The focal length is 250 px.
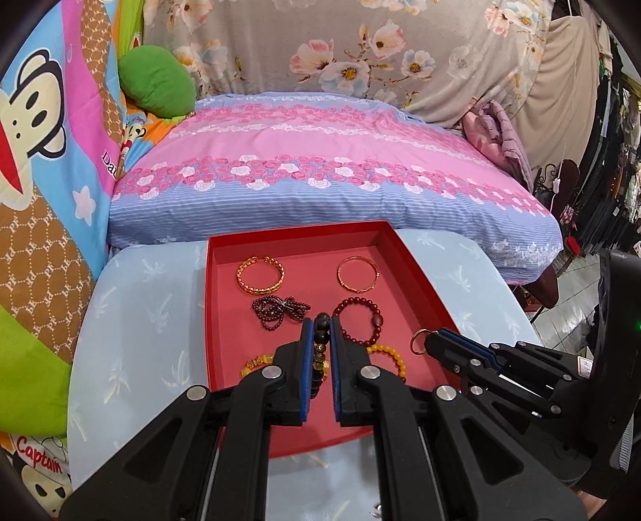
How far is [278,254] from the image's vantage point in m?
0.32

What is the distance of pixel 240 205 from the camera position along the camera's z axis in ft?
1.18

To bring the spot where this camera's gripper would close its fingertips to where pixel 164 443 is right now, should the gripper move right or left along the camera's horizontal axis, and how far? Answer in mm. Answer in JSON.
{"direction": "left", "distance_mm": 46}

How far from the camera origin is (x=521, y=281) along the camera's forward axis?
52.7 cm

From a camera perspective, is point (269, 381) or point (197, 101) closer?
point (269, 381)

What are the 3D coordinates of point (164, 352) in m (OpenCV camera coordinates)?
(-0.169, 0.100, 0.214)

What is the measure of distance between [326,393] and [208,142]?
1.847 ft

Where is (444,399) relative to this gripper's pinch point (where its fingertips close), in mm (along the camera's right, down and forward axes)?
(39, 9, -68)

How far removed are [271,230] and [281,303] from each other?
89mm

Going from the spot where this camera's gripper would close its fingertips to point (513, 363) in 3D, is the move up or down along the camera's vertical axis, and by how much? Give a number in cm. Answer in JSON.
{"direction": "down", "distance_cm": 3.5}

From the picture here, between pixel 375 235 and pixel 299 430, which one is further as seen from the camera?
pixel 375 235

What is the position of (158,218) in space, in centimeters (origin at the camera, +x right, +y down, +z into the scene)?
(-26.5, -6.8, 33.5)

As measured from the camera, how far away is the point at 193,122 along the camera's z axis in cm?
59.9

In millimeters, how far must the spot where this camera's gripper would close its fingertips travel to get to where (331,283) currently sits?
179

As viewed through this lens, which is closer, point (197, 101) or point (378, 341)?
point (378, 341)

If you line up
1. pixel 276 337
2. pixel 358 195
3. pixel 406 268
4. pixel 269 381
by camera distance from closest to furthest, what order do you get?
pixel 269 381
pixel 276 337
pixel 406 268
pixel 358 195

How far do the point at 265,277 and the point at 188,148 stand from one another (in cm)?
39.6

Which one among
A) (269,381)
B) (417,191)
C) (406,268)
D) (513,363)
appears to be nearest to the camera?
(269,381)

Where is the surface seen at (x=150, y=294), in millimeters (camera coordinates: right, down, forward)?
(-218, 44, 259)

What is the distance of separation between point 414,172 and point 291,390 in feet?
1.82

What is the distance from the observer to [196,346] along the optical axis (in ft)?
0.75

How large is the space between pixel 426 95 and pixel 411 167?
28.77 inches

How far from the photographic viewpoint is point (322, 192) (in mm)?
392

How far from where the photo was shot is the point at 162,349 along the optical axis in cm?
21.6

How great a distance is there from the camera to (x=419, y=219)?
17.06 inches

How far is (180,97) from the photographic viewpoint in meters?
0.57

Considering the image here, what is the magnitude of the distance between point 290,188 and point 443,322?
29.9cm
